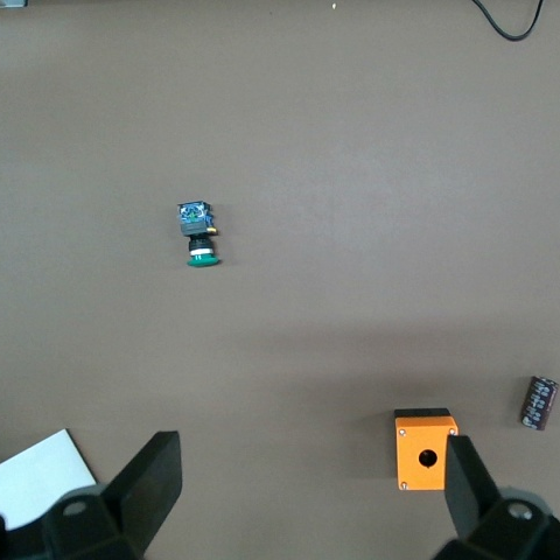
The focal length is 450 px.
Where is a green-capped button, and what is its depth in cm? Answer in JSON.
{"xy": [198, 232], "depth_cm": 56.3}
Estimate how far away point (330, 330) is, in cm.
59.2
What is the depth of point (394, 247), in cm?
58.0
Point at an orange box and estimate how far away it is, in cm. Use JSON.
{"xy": [422, 450], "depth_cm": 53.9}
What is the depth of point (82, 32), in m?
0.580
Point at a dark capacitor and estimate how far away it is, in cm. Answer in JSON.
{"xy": [539, 403], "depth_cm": 56.0}
